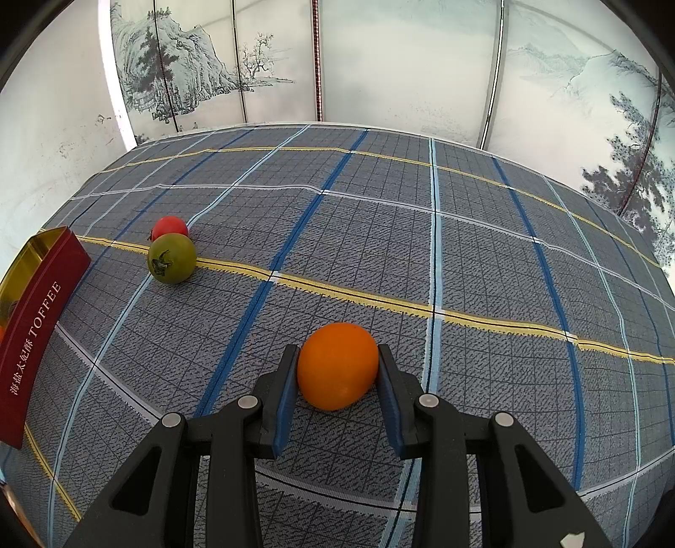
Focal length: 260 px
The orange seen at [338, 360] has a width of 3.2 cm.
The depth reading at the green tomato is 14.1 cm.
